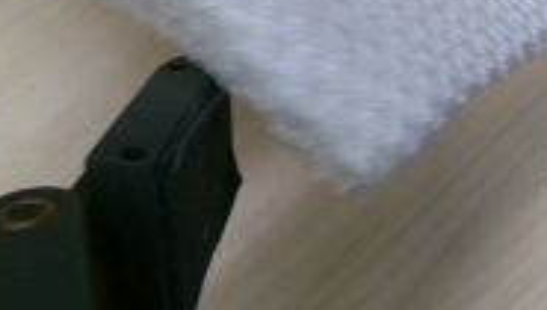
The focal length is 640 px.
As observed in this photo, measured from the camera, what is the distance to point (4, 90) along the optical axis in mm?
174

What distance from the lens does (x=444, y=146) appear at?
0.539 ft

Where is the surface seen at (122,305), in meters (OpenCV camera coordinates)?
(-0.018, 0.018, 0.083)

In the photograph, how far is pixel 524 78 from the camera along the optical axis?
165 mm

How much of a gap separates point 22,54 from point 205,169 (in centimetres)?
10.4

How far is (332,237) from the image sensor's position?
16.3 cm

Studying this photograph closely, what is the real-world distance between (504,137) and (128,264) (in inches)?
4.51

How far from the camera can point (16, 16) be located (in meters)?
0.177

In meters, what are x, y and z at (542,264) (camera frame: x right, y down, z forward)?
(0.068, 0.028, 0.158)

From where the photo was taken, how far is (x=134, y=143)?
0.081 metres

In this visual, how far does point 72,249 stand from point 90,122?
0.105 meters

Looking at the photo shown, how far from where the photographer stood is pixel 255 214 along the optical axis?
0.542 feet

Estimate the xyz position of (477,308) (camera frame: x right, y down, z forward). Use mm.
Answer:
(51, 38, 158)

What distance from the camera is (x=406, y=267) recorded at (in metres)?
0.160

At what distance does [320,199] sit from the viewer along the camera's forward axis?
0.540ft
